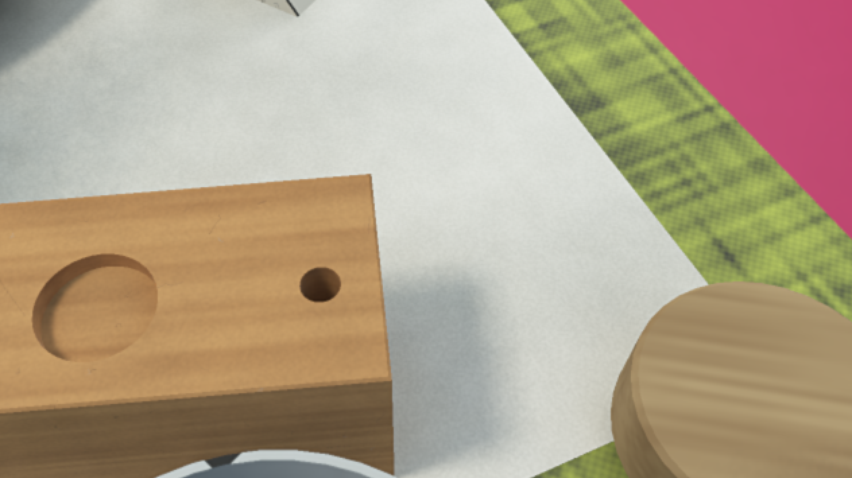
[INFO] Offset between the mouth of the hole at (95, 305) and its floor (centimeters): 0.4 centimetres
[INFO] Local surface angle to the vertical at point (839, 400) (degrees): 90°
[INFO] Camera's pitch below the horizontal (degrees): 55°
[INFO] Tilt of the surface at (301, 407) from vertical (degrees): 0°
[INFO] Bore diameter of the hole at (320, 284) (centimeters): 0.7 centimetres
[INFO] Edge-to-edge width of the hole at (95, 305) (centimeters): 2.1 centimetres
